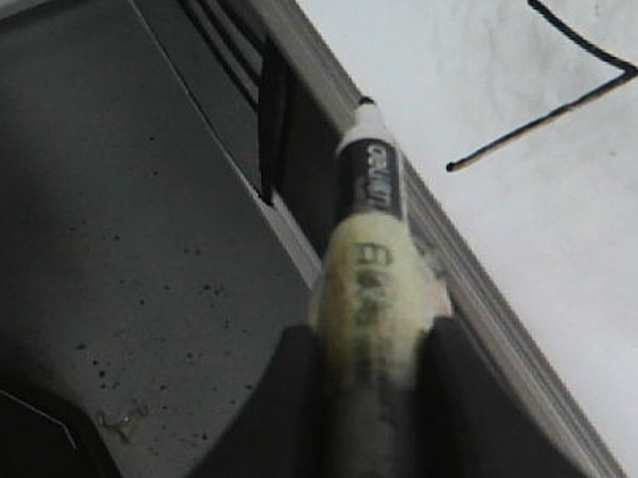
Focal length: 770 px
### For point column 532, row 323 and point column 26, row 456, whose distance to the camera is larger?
Point column 26, row 456.

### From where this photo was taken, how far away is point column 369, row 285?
122 millimetres.

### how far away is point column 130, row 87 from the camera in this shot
1258 millimetres.

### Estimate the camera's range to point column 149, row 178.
1210 millimetres.

